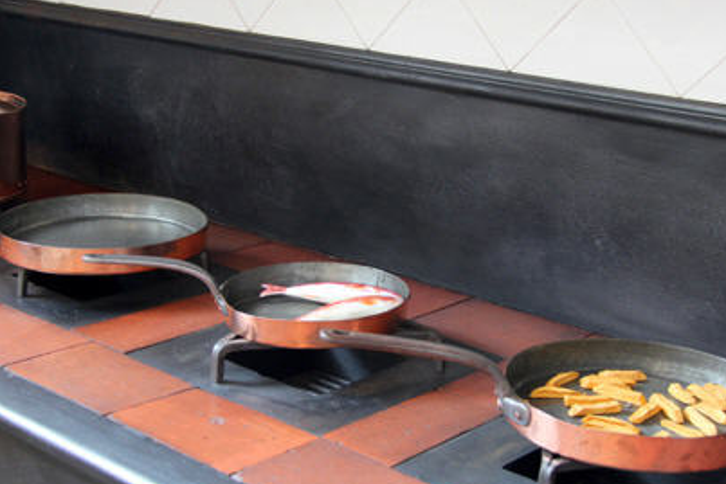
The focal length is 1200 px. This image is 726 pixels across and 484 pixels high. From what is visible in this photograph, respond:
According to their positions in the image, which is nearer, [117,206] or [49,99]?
[117,206]

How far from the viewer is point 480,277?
190cm

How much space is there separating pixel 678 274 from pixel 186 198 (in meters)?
1.02

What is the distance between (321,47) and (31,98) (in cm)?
87

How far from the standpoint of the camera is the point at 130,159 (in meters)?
2.42

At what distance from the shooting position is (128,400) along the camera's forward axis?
58.8 inches

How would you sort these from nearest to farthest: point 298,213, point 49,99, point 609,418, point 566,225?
point 609,418, point 566,225, point 298,213, point 49,99

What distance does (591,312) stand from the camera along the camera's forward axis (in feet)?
5.86

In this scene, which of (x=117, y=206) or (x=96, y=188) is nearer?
(x=117, y=206)

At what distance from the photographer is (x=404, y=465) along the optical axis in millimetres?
1366

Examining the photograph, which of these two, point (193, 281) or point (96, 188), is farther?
point (96, 188)

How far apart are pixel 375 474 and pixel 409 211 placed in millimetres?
703

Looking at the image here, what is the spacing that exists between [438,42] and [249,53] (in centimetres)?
41

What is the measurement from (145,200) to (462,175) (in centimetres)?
54

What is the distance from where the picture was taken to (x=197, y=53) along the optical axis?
88.0 inches

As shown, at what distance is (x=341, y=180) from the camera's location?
2.05 meters

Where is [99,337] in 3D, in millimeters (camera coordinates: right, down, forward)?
(-376, 137, 1705)

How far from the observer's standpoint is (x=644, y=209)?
1.69 m

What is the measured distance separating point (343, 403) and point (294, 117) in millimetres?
716

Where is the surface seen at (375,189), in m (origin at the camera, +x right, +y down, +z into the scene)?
(0.02, -0.09, 2.01)

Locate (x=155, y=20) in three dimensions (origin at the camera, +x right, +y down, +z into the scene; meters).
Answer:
(-0.40, -0.43, 2.30)

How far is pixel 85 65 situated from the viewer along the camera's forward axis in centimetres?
246

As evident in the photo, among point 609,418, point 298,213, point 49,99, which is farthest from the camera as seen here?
point 49,99
